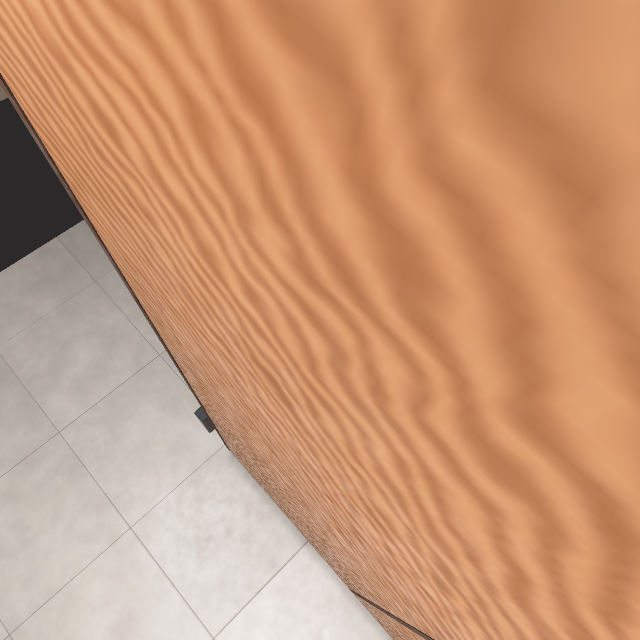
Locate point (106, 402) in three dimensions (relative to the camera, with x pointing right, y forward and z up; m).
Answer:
(-1.078, 2.545, -0.417)

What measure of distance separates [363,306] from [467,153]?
0.339 feet

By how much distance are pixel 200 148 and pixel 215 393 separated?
2.714 feet

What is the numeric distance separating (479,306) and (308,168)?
0.07 meters

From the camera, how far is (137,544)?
89.72 inches

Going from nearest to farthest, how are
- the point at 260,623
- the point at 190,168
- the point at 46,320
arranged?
the point at 190,168
the point at 260,623
the point at 46,320

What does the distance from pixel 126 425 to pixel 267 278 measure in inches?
96.98

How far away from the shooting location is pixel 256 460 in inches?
54.78

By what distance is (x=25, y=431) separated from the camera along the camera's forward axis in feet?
8.09

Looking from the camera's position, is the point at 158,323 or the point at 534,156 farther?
the point at 158,323

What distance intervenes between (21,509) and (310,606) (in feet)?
4.56

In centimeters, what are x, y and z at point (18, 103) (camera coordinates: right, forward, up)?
(-33.4, 55.8, 24.0)

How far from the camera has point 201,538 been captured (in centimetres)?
230.2

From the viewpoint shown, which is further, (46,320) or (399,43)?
(46,320)

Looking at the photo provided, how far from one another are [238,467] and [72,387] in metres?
0.95

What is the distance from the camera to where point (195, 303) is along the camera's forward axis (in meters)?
0.52

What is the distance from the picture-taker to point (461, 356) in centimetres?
17.8

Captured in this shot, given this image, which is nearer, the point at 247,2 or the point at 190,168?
the point at 247,2

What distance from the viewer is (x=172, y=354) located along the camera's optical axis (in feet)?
4.02

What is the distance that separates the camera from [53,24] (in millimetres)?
285

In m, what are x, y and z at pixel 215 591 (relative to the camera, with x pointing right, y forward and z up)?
(-0.459, 2.215, -1.193)

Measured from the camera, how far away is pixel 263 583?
2.24 meters

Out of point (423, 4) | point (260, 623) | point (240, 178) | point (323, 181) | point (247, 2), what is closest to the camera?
point (423, 4)
